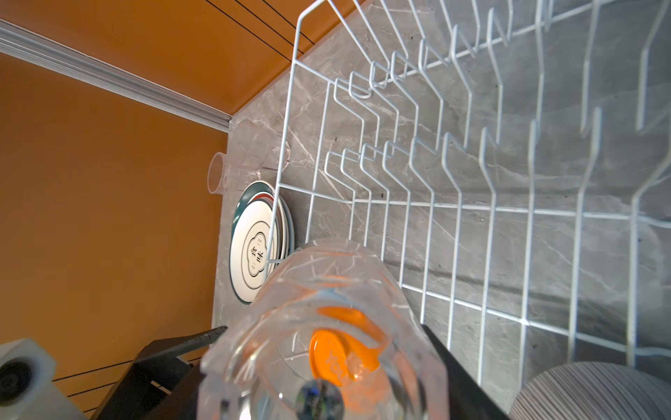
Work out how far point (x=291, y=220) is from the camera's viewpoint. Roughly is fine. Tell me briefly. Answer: Roughly 41 cm from the viewpoint.
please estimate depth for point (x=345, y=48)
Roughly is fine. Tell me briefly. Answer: About 40 cm.
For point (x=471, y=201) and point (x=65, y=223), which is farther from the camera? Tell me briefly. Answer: That would be point (x=65, y=223).
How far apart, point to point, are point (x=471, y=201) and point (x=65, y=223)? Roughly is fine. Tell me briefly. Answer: Around 76 cm.
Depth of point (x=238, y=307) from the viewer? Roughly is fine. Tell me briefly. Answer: That's 54 cm.
